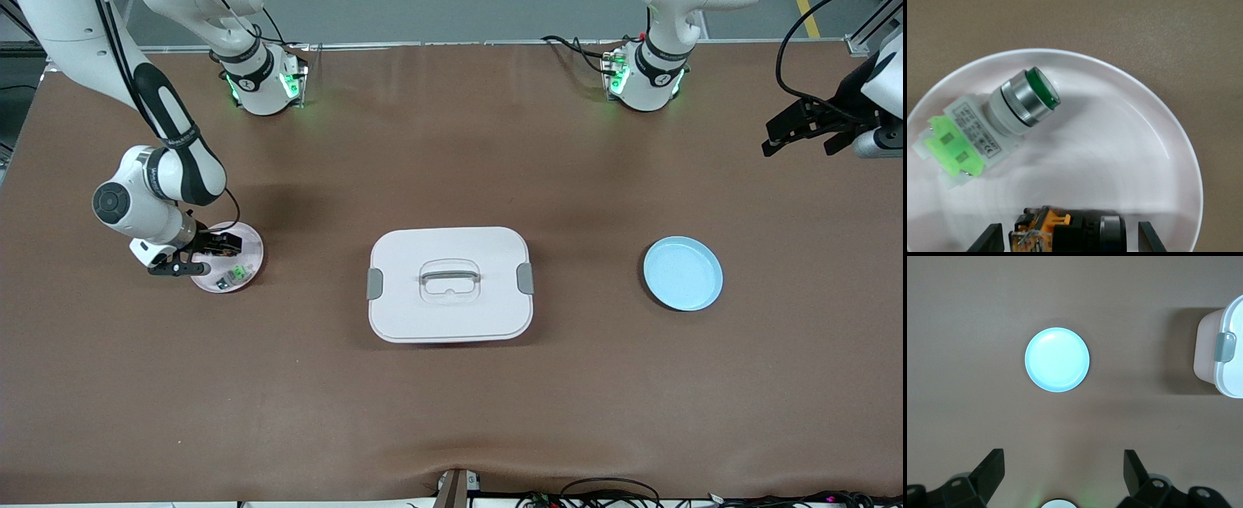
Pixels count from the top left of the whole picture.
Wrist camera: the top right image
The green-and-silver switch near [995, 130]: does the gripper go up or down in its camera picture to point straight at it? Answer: up
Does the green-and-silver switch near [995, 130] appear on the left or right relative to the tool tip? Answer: left
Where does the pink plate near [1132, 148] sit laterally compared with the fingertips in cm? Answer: right 3.9 cm
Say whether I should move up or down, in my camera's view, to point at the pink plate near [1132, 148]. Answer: up
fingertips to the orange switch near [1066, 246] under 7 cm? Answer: yes
